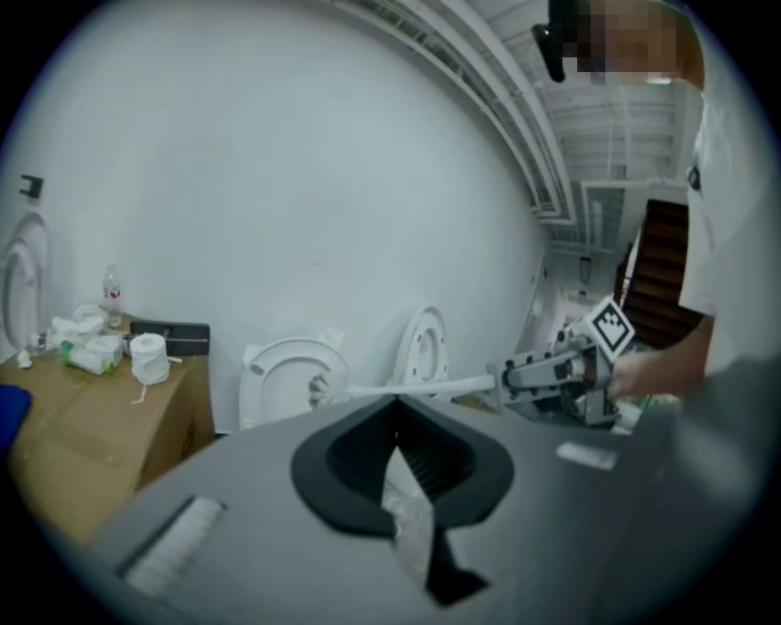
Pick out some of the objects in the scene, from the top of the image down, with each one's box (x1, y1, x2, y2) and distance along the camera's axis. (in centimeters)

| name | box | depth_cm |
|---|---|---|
| white toilet seat | [389, 306, 449, 385] | 111.4 |
| white toilet seat | [239, 338, 348, 430] | 48.7 |

